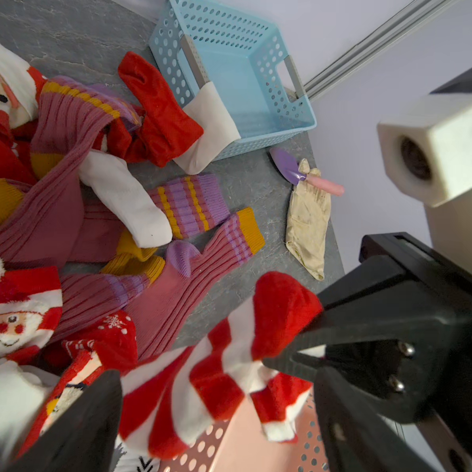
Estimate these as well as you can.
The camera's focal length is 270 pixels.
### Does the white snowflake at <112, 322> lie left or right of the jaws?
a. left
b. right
a

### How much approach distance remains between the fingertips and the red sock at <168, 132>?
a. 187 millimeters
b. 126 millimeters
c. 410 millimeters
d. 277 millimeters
d

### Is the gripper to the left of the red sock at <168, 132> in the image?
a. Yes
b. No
b

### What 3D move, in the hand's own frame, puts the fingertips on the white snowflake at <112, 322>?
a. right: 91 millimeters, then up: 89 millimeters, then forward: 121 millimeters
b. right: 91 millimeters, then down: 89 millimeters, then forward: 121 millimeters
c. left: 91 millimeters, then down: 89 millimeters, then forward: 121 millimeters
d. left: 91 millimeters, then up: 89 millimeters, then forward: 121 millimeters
c

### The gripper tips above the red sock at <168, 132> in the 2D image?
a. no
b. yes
a

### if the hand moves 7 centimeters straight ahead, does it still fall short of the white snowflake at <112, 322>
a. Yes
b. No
a

